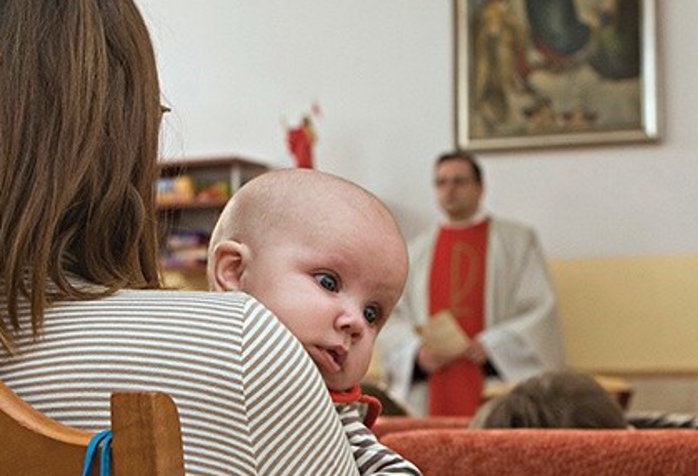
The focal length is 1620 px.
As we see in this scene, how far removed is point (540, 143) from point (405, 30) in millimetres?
979

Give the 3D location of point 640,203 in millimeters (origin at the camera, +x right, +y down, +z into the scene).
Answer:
(1460, -171, 8177)

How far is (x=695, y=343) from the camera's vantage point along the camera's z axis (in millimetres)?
8046

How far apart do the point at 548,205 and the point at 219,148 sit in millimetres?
1902

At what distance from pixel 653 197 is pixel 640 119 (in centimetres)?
40

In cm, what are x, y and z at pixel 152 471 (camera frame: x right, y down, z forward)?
(-14, 16, 111)

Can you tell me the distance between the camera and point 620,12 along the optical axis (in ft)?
26.9

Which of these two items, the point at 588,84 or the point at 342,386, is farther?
the point at 588,84

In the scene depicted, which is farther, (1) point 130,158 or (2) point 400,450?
(2) point 400,450

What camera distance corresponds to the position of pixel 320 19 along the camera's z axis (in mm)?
8835

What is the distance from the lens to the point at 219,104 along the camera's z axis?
9044 mm

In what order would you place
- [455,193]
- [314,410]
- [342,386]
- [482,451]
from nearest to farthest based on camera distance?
[314,410] < [342,386] < [482,451] < [455,193]

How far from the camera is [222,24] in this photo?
9078mm

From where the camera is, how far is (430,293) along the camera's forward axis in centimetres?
801

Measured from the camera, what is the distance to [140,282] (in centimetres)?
149

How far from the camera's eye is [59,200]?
140 centimetres

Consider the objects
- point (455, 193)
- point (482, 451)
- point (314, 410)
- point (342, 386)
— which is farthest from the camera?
point (455, 193)

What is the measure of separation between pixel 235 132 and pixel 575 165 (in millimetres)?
1922

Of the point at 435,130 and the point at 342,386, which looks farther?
the point at 435,130

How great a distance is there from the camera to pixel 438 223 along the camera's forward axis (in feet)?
26.5

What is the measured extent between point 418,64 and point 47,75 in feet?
23.7

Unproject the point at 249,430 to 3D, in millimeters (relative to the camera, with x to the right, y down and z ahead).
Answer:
(-80, 154, 1299)

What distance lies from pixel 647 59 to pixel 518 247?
1.15 metres
